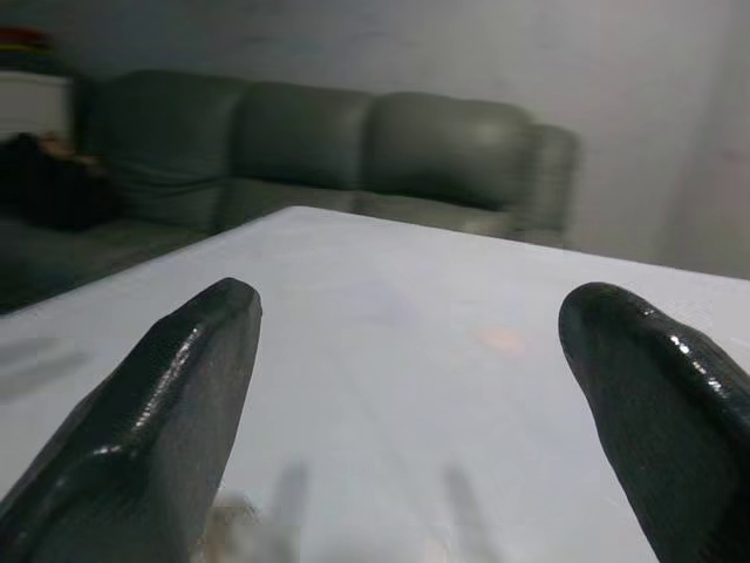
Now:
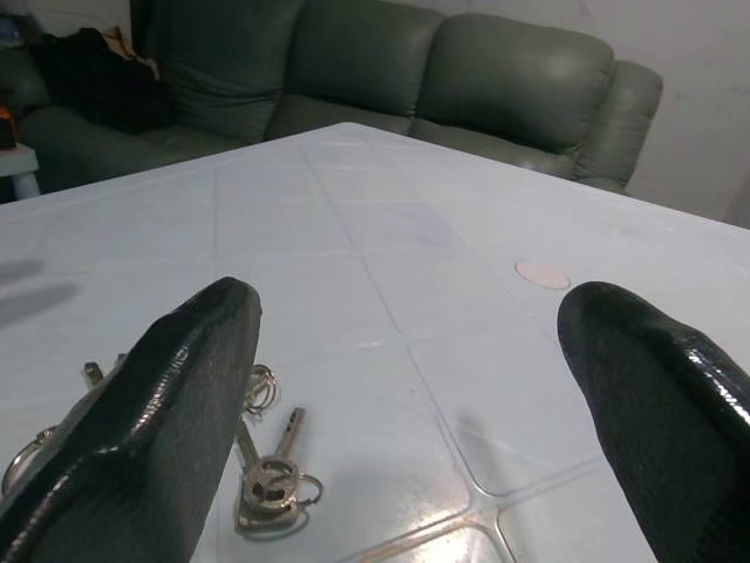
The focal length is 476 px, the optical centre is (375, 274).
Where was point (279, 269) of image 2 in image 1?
hidden
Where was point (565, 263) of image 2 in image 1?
[520, 325]
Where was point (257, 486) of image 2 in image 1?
out of view
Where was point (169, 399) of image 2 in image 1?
on the gripper
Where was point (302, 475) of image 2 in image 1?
out of view
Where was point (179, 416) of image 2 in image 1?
on the gripper
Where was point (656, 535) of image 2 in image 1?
on the gripper
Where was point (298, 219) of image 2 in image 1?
hidden
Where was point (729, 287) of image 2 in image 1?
hidden
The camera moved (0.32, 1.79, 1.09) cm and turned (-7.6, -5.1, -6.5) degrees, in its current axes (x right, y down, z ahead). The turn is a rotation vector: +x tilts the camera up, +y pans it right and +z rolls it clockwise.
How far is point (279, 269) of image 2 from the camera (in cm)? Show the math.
In image 1: hidden, so can't triangulate
Depth by eye ≈ 34.2 cm
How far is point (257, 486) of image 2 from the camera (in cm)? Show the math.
In image 1: out of view, so can't triangulate
Depth by eye ≈ 18.5 cm
